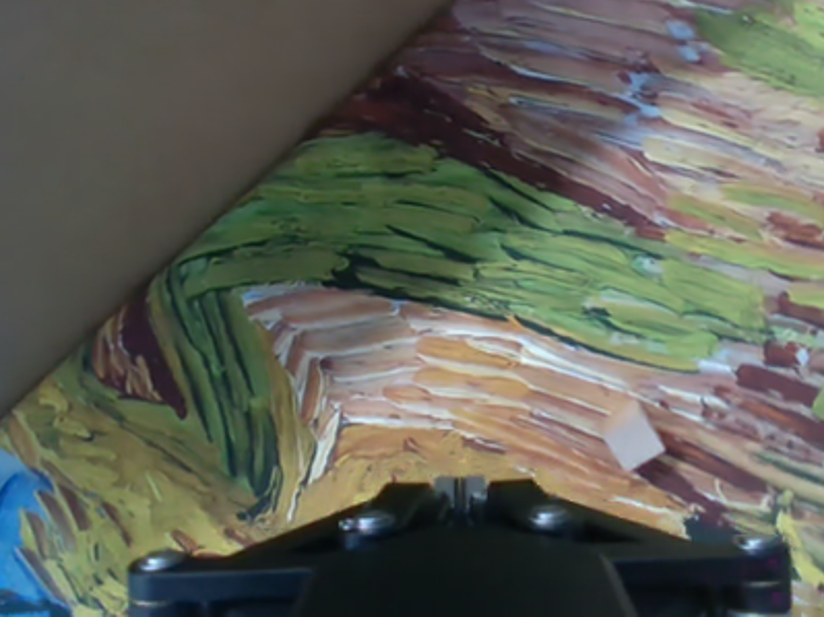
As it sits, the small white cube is 0.7 inches tall.
